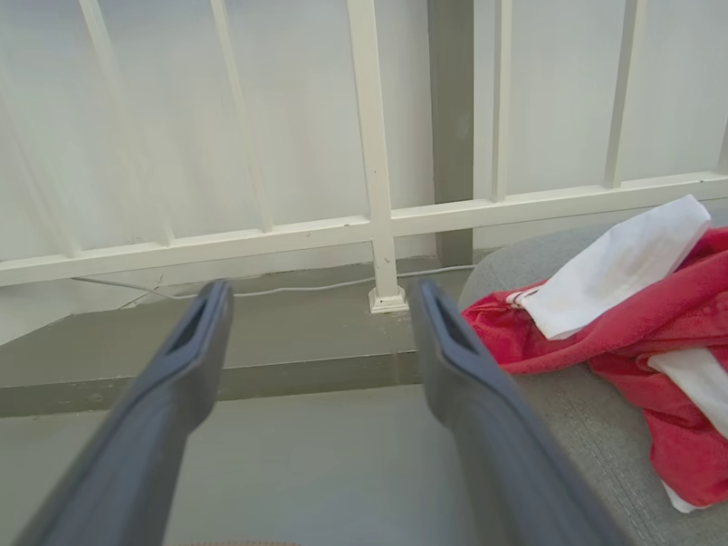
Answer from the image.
Tell me if the spot at [290, 186] is nearer to the camera than 170 cm. yes
How far is the spot at [45, 197] from where the picture was taken? approximately 72.0 cm
Compare the depth of the spot at [480, 72] and the spot at [407, 406]. Which is farther? the spot at [480, 72]
